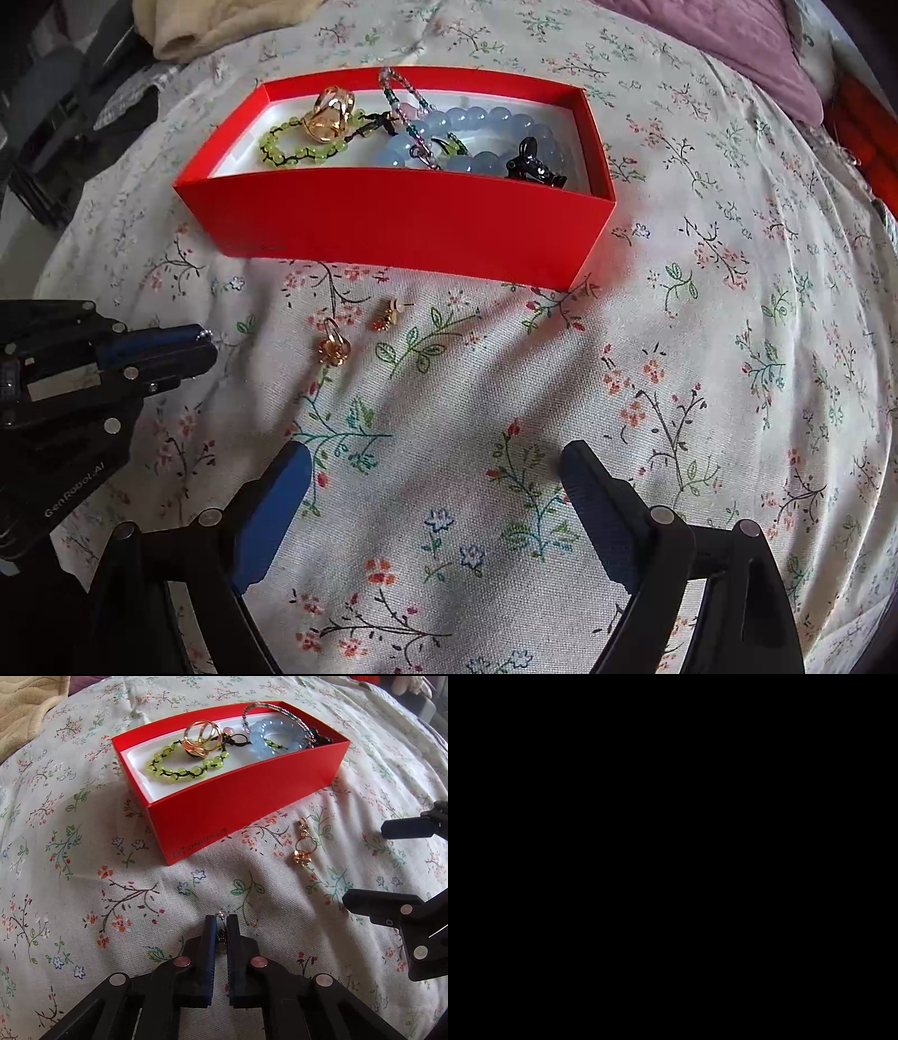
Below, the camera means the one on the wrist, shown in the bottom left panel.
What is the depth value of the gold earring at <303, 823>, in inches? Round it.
6 inches.
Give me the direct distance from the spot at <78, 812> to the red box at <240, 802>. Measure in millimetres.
145 millimetres.
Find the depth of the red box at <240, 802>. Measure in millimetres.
125 millimetres.
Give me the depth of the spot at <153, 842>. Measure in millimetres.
142 millimetres.
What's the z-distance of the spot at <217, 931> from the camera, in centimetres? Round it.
12 centimetres.
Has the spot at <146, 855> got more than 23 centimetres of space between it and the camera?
No.
